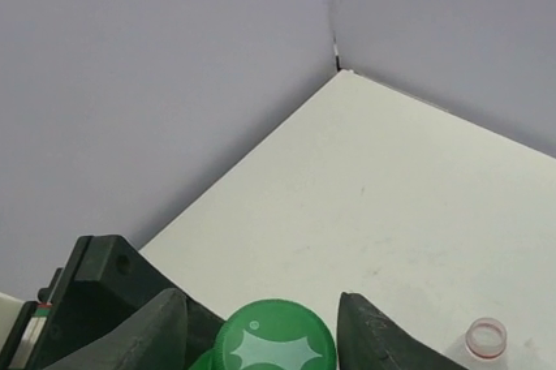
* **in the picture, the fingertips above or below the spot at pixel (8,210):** below
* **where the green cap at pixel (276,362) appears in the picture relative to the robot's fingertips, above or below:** below
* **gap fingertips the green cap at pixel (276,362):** 2 centimetres
